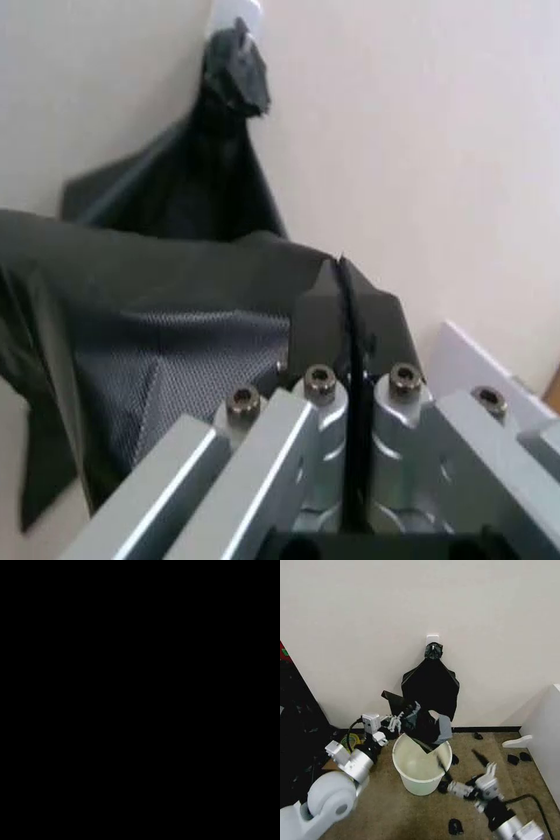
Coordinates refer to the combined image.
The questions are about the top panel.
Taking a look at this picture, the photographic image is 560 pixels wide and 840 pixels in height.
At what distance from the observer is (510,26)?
0.585m

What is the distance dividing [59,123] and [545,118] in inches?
33.40

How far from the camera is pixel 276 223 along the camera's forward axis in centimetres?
43.1

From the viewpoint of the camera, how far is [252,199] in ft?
1.375

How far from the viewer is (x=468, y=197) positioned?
0.699m

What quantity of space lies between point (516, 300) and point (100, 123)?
1.024m

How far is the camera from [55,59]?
0.322 metres

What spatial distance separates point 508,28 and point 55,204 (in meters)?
0.663

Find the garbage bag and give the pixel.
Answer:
[156, 339]

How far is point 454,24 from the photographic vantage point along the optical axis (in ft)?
1.720

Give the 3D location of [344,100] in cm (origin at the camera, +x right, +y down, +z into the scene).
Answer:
(8.4, -17.2, 48.0)

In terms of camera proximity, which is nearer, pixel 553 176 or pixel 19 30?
pixel 19 30

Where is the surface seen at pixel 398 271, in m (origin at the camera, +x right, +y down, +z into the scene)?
(0.215, -0.012, 0.668)

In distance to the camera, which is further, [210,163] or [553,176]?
[553,176]

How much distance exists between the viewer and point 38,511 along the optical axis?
0.398 meters

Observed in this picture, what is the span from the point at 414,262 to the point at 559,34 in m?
0.414

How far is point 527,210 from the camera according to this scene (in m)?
0.835

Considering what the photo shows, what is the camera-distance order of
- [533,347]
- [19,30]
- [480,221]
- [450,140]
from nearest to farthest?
1. [19,30]
2. [450,140]
3. [480,221]
4. [533,347]
